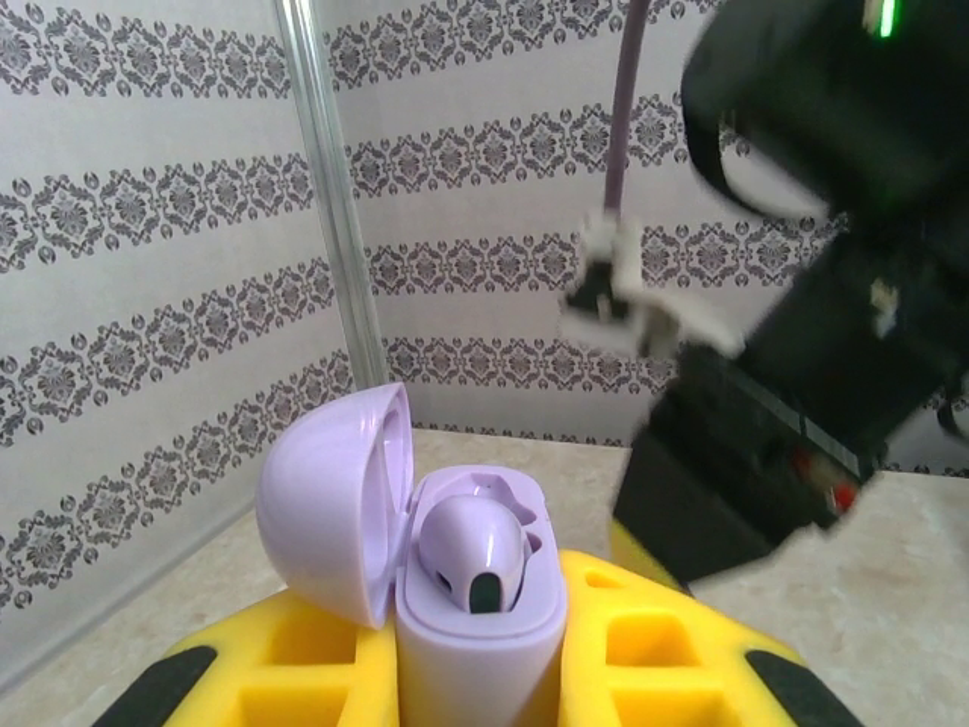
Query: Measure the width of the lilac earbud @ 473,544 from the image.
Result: 1.3 centimeters
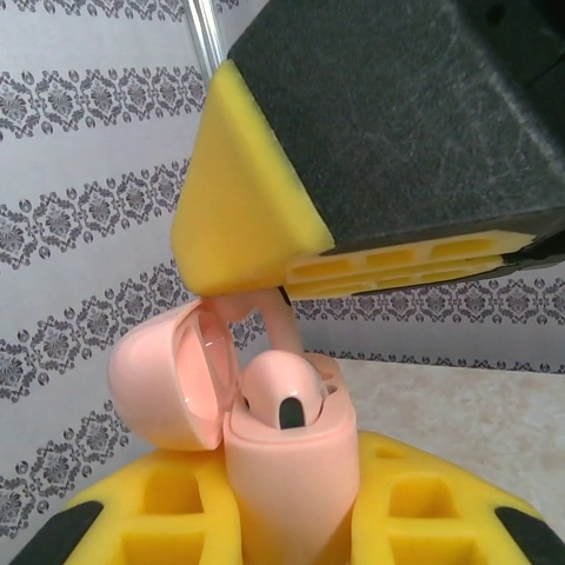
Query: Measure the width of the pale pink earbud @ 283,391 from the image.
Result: 1.3 centimeters
